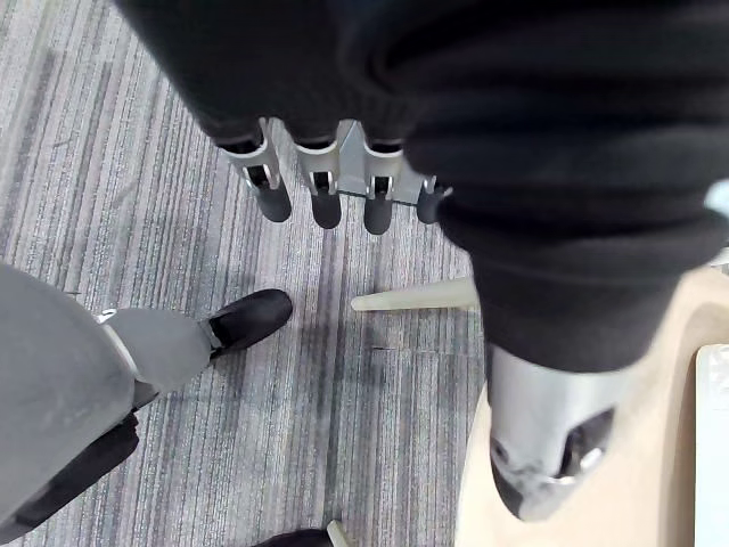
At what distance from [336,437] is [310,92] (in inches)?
22.01

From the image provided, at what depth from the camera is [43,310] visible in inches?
6.65

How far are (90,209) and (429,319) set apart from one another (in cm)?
53.9

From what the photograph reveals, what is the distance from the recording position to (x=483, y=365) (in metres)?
0.639

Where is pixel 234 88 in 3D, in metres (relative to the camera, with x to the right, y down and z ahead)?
(-0.027, -0.037, 0.066)

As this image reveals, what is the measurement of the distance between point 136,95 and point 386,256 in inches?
17.74

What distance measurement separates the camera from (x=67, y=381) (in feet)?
0.553

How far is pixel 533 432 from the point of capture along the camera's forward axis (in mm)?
79

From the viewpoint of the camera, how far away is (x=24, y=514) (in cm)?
18.2

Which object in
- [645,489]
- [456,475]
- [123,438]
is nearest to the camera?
[645,489]

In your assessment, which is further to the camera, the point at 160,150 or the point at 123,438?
the point at 160,150

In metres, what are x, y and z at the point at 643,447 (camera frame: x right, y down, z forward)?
(0.150, 0.090, 0.191)

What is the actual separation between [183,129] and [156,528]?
1.881 ft

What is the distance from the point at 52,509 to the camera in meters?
0.199

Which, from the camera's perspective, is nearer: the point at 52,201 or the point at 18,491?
the point at 18,491

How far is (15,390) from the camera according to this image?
0.143 metres

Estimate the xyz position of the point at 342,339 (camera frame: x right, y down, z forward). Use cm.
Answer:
(-5.1, 8.9, 56.4)

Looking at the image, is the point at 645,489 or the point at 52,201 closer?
the point at 645,489

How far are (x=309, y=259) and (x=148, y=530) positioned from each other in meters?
0.439

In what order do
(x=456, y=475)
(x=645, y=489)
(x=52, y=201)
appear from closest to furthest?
(x=645, y=489), (x=52, y=201), (x=456, y=475)

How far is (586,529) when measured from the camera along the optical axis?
0.574ft

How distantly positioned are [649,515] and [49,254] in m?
0.667

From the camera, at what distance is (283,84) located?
2.42 inches
